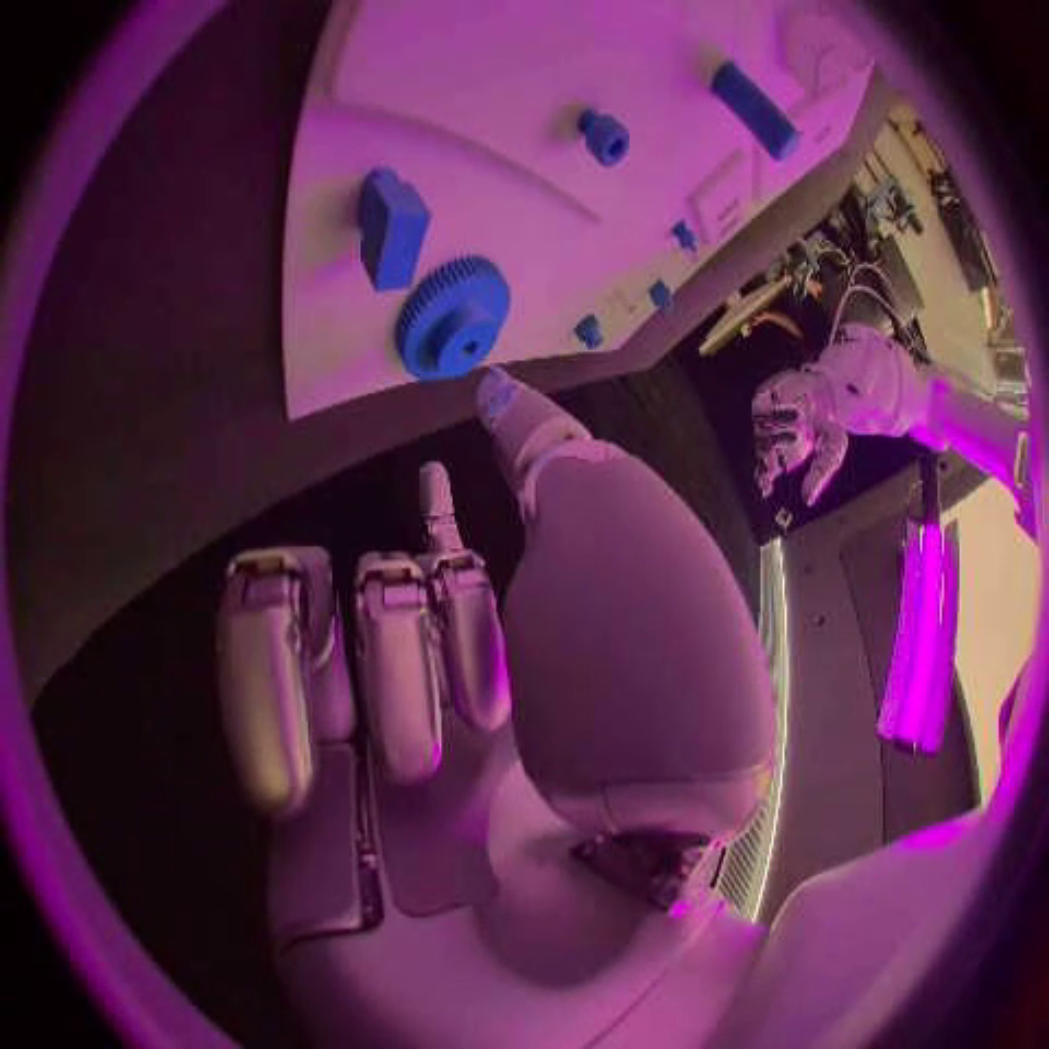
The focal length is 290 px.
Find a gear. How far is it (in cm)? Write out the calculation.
Position in the image: (453, 317)
Edges: (405, 368), (499, 273)
Size in pixels = √((499 - 405)² + (368 - 273)²) = 134 px
Actual size ≈ 5.6 cm
Distance = focal length · actual size / size in pixels = 290 · 5.6 / 134 = 12.1 cm
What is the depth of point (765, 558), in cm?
205.4
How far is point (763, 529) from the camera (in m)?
2.137
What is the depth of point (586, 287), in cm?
18.7
